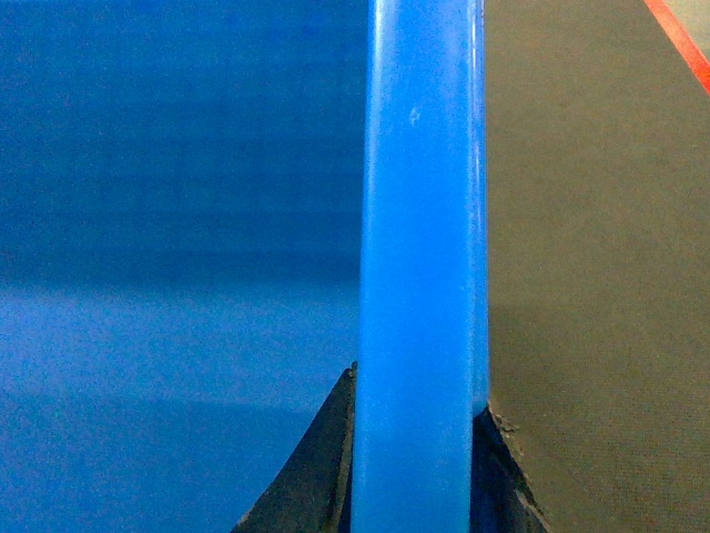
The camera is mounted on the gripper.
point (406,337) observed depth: 6.6 centimetres
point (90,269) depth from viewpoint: 24.1 centimetres
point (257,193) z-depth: 23.6 centimetres
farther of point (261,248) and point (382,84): point (261,248)
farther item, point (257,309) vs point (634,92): point (634,92)
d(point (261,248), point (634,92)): 62.5 centimetres
